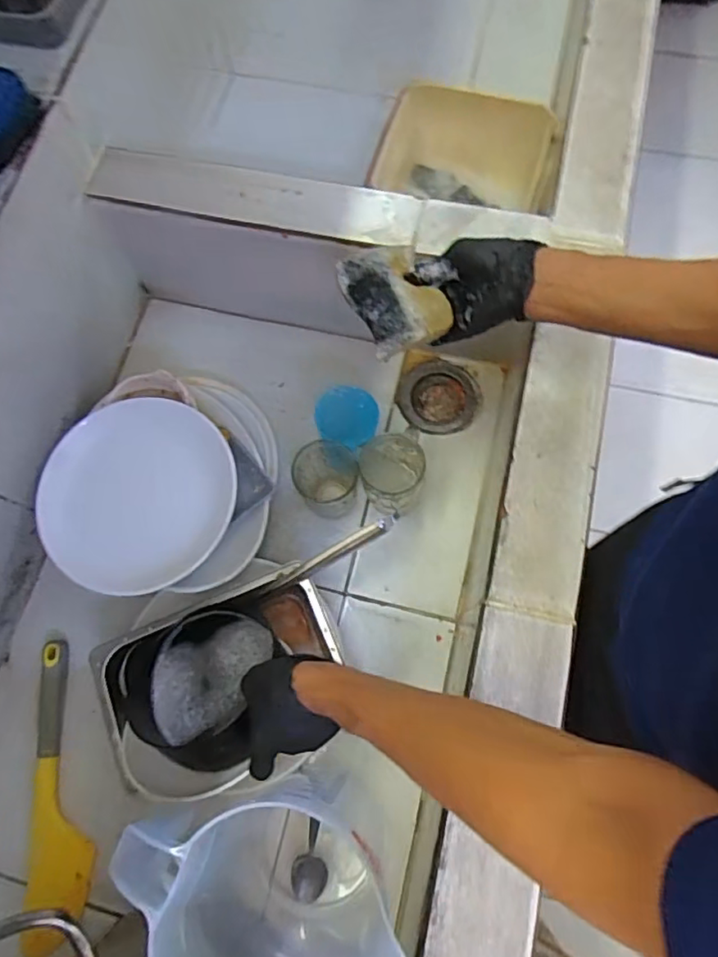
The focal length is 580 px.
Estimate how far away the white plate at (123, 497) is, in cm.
64.8
